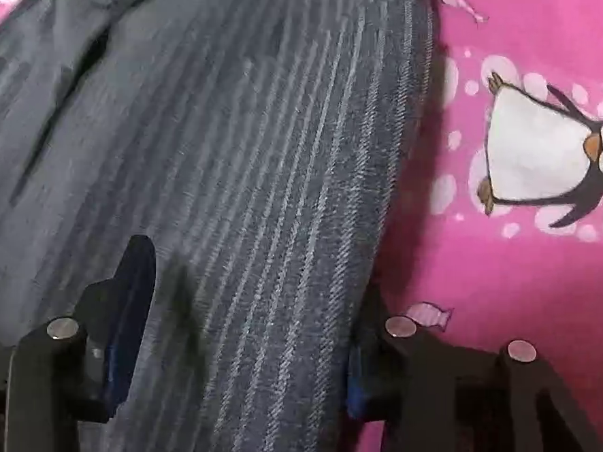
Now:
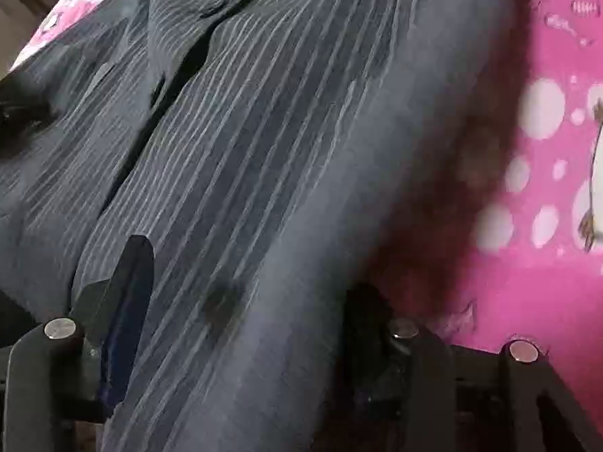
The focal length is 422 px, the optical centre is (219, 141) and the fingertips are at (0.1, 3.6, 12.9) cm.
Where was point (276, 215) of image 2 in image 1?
[178, 196]
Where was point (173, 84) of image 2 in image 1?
[77, 79]
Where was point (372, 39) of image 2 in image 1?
[269, 22]
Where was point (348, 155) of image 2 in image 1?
[249, 134]
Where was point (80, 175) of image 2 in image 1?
out of view
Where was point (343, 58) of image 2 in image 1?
[239, 42]
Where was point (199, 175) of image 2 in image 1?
[103, 165]
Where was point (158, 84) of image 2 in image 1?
[63, 80]
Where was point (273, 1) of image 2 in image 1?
out of view
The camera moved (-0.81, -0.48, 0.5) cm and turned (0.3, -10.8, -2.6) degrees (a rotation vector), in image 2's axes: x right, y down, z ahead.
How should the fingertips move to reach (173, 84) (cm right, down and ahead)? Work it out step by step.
Match in image 1: (77, 79)
Lens distortion: small
Without the rotation = (77, 79) rotated by (-0.3, 10.8, 2.6) degrees = (164, 80)
Shift in x = 164 - 173 = -9 px, too small to triangulate
Depth by eye ≈ 21.3 cm
Right of the camera = (x - centre x) * depth / focal length = (173 - 219) * 21.3 / 422 = -2.3 cm
Down from the camera = (y - centre y) * depth / focal length = (84 - 141) * 21.3 / 422 = -2.9 cm
Offset = (right, down, depth) - fingertips = (-2.3, -2.9, 21.3) - (0.1, 3.6, 12.9) = (-2.4, -6.5, 8.4) cm
Between the fingers? no
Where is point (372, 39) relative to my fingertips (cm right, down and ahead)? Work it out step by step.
Match in image 1: (269, 22)
Lens distortion: too large to triangulate
Depth by eye ≈ 16.3 cm
Right of the camera ≈ 6.3 cm
Down from the camera ≈ -4.2 cm
Offset = (right, down, depth) - fingertips = (6.3, -4.2, 16.3) - (0.1, 3.6, 12.9) = (6.2, -7.8, 3.4) cm
Between the fingers? no
